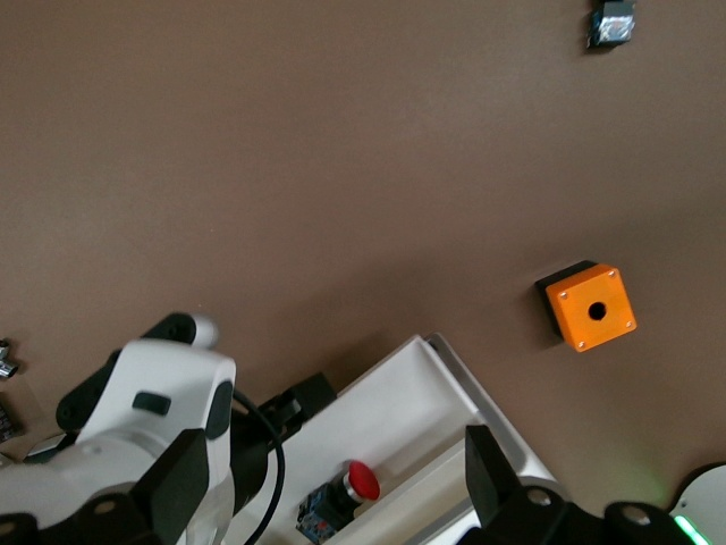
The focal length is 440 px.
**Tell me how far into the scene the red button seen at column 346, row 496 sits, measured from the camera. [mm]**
roughly 415 mm

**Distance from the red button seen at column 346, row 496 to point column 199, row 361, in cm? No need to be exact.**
roughly 25 cm

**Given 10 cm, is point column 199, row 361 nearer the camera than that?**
nope

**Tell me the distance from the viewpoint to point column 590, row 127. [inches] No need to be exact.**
roughly 20 in

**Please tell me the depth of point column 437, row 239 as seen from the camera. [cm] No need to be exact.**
roughly 54 cm

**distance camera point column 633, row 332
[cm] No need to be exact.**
roughly 57 cm

